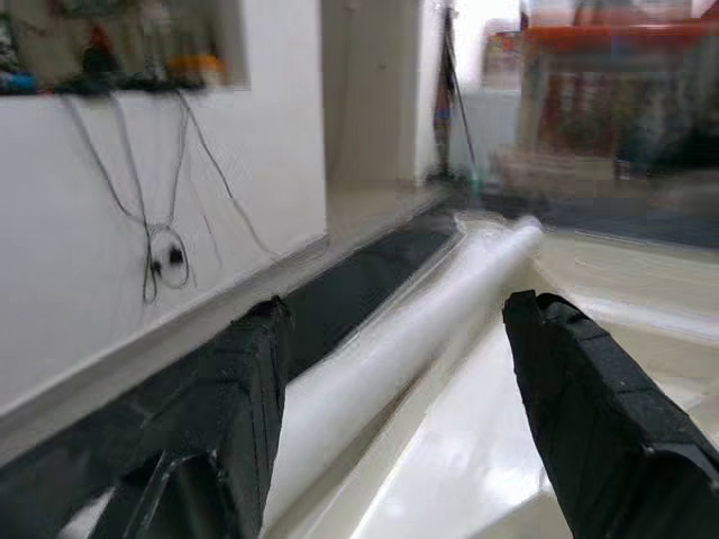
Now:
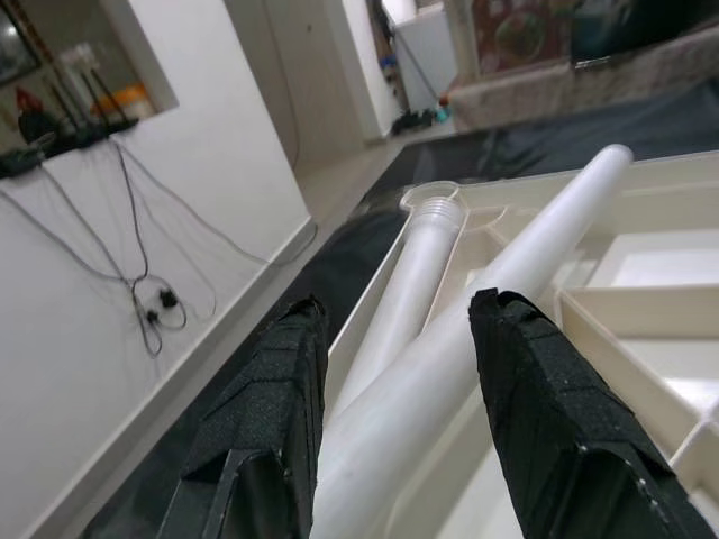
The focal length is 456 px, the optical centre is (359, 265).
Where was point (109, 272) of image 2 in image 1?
[135, 212]
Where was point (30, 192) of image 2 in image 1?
[93, 115]
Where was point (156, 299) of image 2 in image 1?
[166, 253]
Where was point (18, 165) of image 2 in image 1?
[95, 89]
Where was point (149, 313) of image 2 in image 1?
[155, 263]
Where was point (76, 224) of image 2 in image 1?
[123, 158]
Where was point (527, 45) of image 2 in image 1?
[582, 138]
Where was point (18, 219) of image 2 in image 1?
[76, 136]
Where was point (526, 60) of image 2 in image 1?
[578, 150]
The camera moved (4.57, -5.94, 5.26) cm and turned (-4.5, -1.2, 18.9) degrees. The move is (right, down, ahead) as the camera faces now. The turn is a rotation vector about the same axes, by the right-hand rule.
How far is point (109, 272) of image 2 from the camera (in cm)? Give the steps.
In image 1: (135, 212)
Lens distortion: small
With the camera's turn undone = (135, 212) rotated by (4.5, 1.2, -18.9) degrees = (134, 251)
Parallax in x = 134 - 109 = 25 px
Pixels from centre = 134 - 359 = -225 px
Depth = (focal length · move right - pixels from centre · move ahead) / parallax = (456 · 4.57 - (-225) · 5.26) / 25 = (2083.92 - (-1183.5)) / 25 = 3267.42 / 25 = 130.7 cm
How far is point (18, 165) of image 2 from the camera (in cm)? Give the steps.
In image 1: (95, 89)
Lens distortion: small
With the camera's turn undone = (95, 89) rotated by (4.5, 1.2, -18.9) degrees = (52, 146)
Parallax in x = 52 - 18 = 34 px
Pixels from centre = 52 - 359 = -307 px
Depth = (focal length · move right - pixels from centre · move ahead) / parallax = (456 · 4.57 - (-307) · 5.26) / 34 = (2083.92 - (-1614.82)) / 34 = 3698.74 / 34 = 108.8 cm
